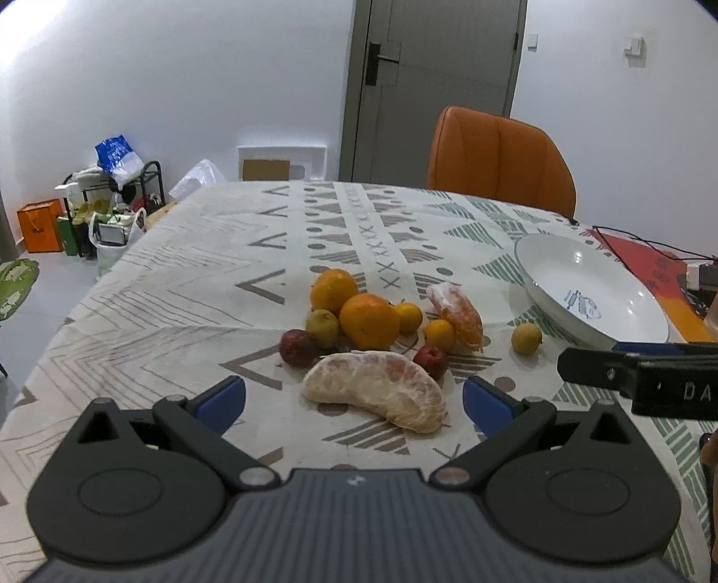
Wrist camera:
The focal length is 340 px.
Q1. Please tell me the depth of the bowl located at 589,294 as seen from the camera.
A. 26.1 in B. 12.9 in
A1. B.

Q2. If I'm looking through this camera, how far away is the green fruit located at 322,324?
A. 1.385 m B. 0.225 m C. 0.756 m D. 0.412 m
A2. B.

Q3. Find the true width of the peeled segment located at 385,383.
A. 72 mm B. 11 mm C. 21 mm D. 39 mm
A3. D.

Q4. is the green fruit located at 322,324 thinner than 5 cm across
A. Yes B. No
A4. A.

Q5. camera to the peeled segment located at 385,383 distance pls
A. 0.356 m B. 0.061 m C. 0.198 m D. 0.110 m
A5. C.

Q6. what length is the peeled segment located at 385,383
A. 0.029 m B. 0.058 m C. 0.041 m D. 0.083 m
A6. D.

